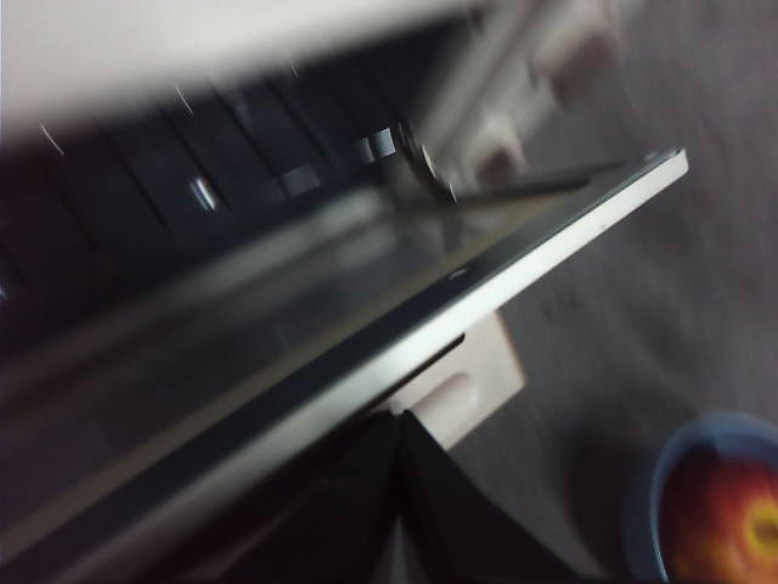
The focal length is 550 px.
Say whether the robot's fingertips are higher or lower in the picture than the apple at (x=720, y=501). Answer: The robot's fingertips are higher in the picture.
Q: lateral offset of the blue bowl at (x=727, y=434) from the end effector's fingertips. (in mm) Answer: Roughly 172 mm right for the blue bowl at (x=727, y=434).
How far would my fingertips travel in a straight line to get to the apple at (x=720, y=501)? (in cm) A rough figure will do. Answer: It measures 22 cm.
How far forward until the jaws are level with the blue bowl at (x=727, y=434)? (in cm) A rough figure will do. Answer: 14 cm more.
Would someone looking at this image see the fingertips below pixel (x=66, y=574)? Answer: No.
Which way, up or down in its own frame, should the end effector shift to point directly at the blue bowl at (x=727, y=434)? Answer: To aim directly at the blue bowl at (x=727, y=434), the end effector must shift, in its own frame, down.
